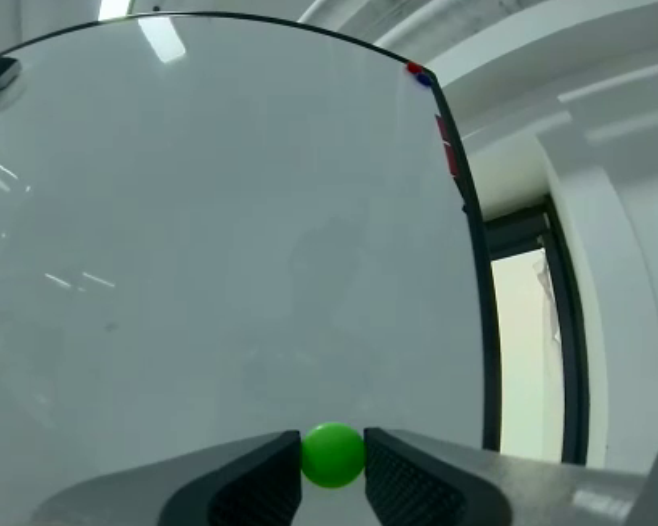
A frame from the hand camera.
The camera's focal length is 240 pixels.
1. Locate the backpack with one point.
This image doesn't seem to have a backpack in it.
2. If I'm looking through this camera, how far away is the whiteboard near (176, 259)? Use a full sentence.
The distance between the lens and the whiteboard near (176, 259) is 13.4 centimeters.
3. Which is farther from the spot the photo was taken from, point (431, 184) or point (164, 444)? Use a full sentence.
Out of point (431, 184) and point (164, 444), the one further from the camera is point (431, 184).
